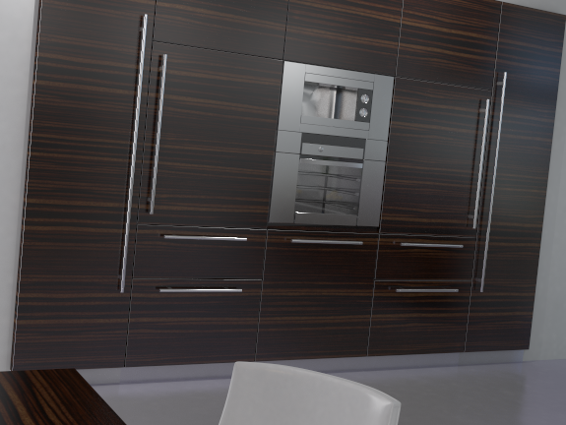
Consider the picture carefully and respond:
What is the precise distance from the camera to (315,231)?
210 inches

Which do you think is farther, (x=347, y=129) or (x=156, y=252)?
(x=347, y=129)

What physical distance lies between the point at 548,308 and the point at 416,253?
1355mm

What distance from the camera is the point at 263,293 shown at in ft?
17.1

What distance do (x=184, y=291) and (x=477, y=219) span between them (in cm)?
216

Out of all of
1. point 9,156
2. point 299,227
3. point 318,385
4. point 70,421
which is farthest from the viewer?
point 299,227

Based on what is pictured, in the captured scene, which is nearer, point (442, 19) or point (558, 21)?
point (442, 19)

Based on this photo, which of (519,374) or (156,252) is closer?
(156,252)

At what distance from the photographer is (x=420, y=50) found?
18.1 feet

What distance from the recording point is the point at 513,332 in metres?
6.18

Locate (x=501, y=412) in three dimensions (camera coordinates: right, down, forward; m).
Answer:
(1.25, 1.15, 5.01)

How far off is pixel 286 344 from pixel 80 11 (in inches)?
90.1

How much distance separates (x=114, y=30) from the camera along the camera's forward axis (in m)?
4.61

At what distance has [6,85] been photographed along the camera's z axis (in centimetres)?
446

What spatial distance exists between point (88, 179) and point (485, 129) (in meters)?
2.67

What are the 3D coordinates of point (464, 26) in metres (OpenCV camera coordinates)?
(1.19, -1.22, 5.67)

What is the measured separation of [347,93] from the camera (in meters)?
5.47

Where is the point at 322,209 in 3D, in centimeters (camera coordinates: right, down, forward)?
(24, -2, 533)

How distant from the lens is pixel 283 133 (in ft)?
16.9

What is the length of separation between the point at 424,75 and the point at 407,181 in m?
0.69

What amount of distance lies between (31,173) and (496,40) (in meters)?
3.17

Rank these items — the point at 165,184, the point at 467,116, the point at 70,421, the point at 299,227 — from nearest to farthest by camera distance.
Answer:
the point at 70,421, the point at 165,184, the point at 299,227, the point at 467,116

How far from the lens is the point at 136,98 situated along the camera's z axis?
15.5ft
